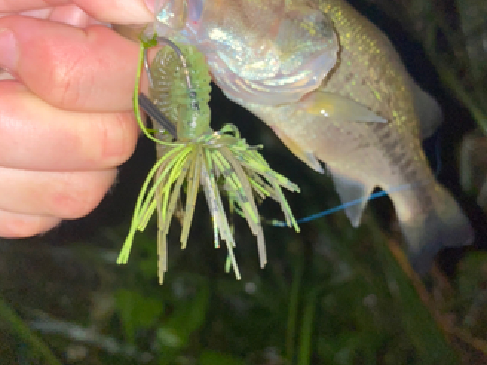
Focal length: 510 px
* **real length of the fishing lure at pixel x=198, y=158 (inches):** 4
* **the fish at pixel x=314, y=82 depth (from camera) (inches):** 8
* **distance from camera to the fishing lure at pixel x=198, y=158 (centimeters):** 18
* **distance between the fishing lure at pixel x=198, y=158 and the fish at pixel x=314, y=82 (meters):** 0.05
